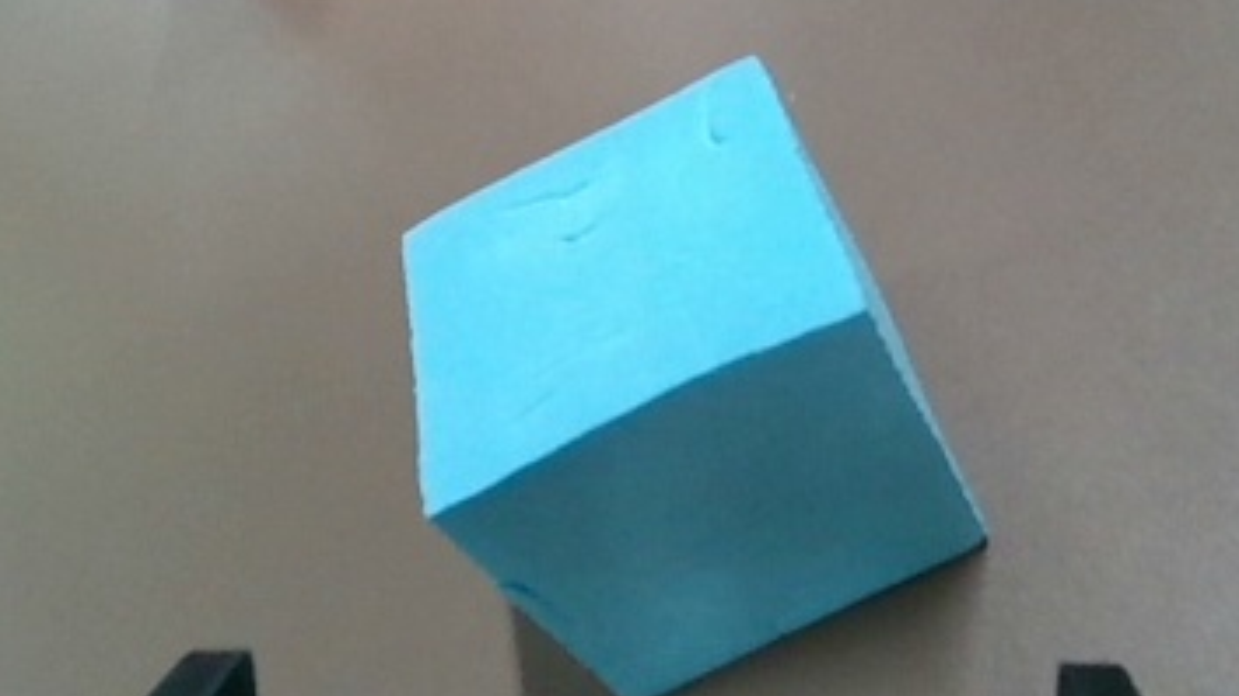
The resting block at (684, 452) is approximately 6.4 centimeters in width.
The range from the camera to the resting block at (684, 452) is 17.8 centimeters.
